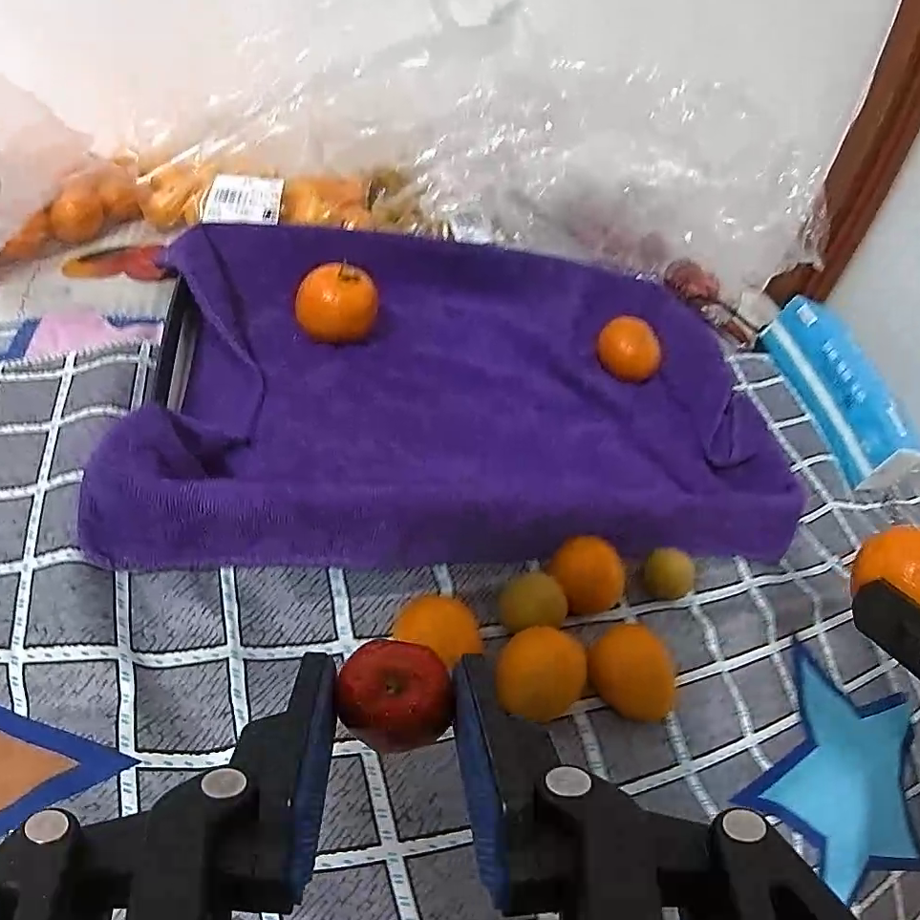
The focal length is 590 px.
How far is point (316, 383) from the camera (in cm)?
28.2
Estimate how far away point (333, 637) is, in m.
0.214
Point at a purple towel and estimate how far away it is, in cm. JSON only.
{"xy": [441, 431], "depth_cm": 28.1}
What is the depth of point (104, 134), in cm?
35.1
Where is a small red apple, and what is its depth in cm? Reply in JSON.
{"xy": [395, 691], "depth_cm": 10.7}
